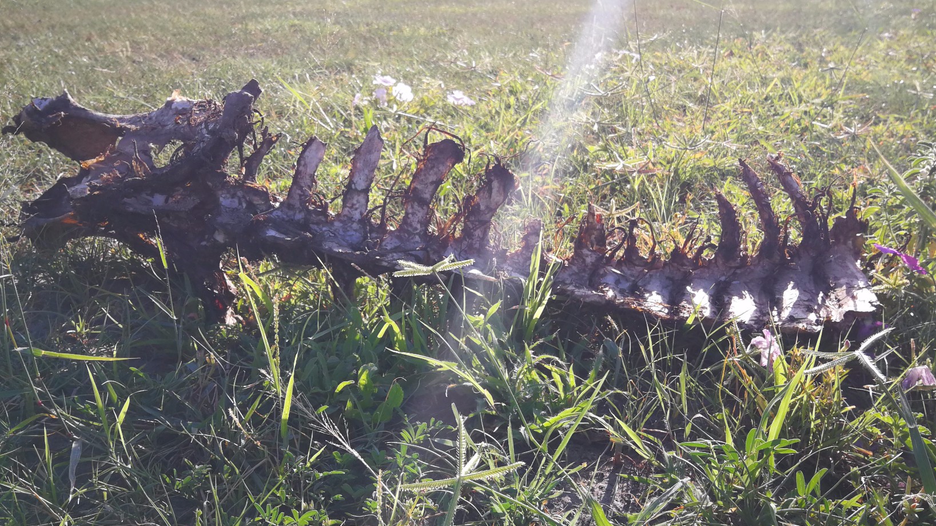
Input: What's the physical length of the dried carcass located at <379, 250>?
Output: It measures roughly 1.063 m.
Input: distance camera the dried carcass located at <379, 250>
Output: It's 0.950 m away.
